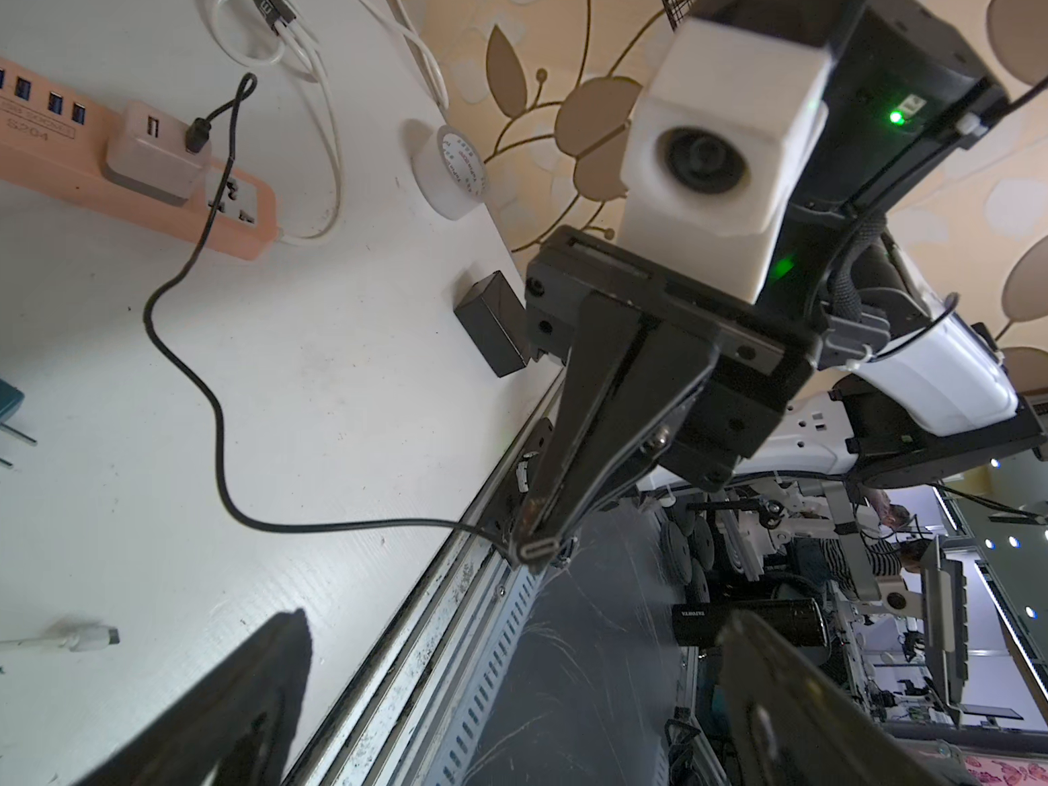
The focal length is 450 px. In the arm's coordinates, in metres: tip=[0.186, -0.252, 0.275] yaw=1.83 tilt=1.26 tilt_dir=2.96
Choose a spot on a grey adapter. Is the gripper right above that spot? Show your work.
Grey adapter: at (154, 153)
Where the gripper would land: (112, 667)
Offset right in the picture ≈ -0.090 m (measured parallel to the ground, though from here the point appears right of the landing spot)
Offset up in the picture ≈ 0.220 m
Picture right, in the arm's axes = (cos(yaw), sin(yaw)) = (cos(1.83), sin(1.83)) = (-0.256, 0.967)
Picture up, in the arm's axes = (-sin(yaw), cos(yaw)) = (-0.967, -0.256)
Move = offset right × picture right + offset up × picture up = -0.090 × (-0.256, 0.967) + 0.220 × (-0.967, -0.256) = (-0.190, -0.143) m
Goal = tip + move = (0.186, -0.252) + (-0.190, -0.143) = (-0.004, -0.395) m
Distance to move = √((-0.190)² + (-0.143)²) = 0.238 m
Lined up (within 0.02 m)? 0.238 ≥ 0.02, so no
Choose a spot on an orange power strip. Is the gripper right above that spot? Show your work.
Orange power strip: at (13, 120)
Where the gripper would land: (112, 667)
Offset right in the picture ≈ -0.141 m
Offset up in the picture ≈ 0.224 m
Picture right, in the arm's axes = (cos(yaw), sin(yaw)) = (cos(1.83), sin(1.83)) = (-0.256, 0.967)
Picture up, in the arm's axes = (-sin(yaw), cos(yaw)) = (-0.967, -0.256)
Move = offset right × picture right + offset up × picture up = -0.141 × (-0.256, 0.967) + 0.224 × (-0.967, -0.256) = (-0.181, -0.194) m
Goal = tip + move = (0.186, -0.252) + (-0.181, -0.194) = (0.005, -0.446) m
Distance to move = √((-0.181)² + (-0.194)²) = 0.265 m
Lined up (within 0.02 m)? 0.265 ≥ 0.02, so no
